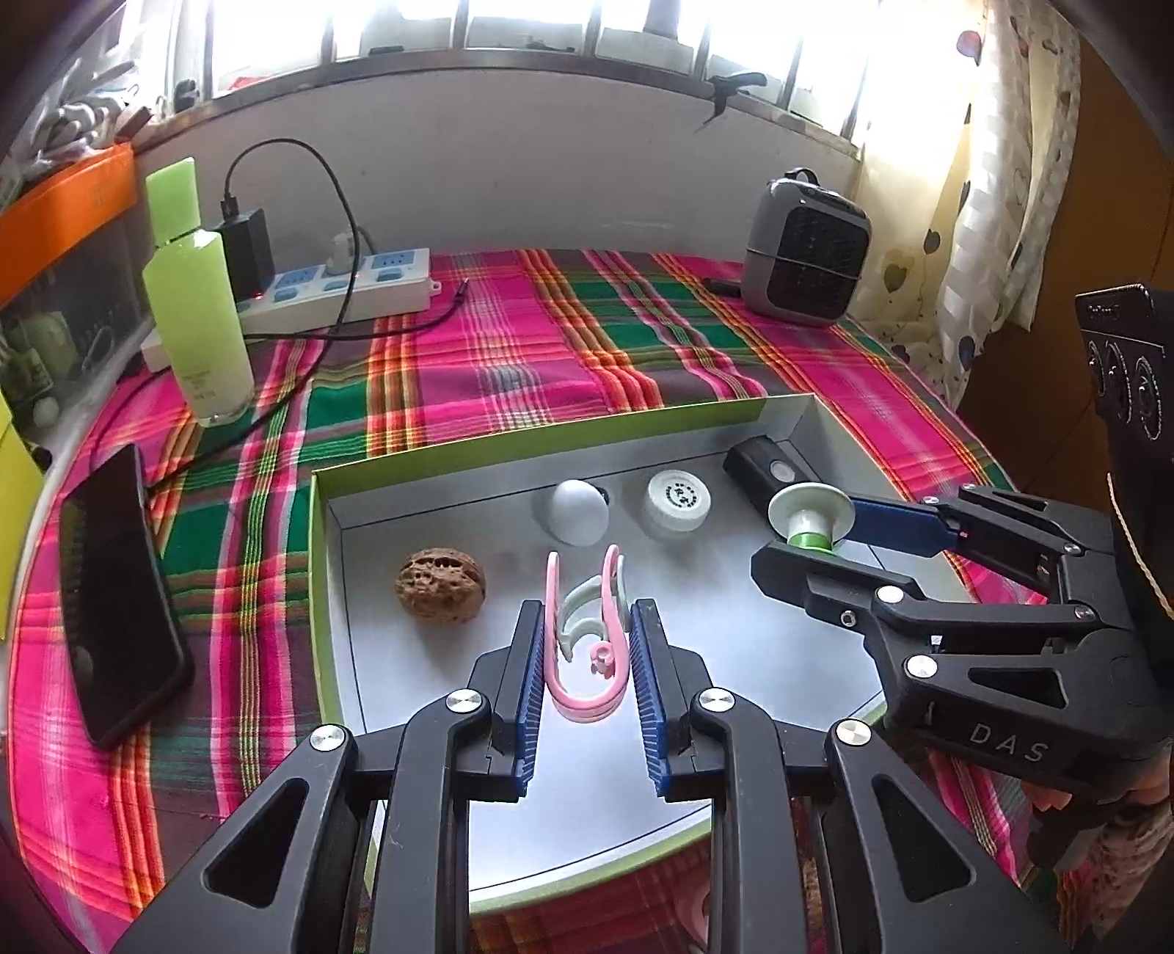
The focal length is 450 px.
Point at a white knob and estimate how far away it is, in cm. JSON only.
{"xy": [580, 512], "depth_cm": 16.4}
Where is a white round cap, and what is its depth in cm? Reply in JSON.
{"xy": [676, 503], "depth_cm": 17.4}
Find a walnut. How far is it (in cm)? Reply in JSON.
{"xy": [442, 588], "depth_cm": 13.3}
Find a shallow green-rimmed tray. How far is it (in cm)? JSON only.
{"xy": [326, 573], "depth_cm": 13.3}
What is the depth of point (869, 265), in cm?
52.1
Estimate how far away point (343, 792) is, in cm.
5.4
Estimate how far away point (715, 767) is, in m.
0.064
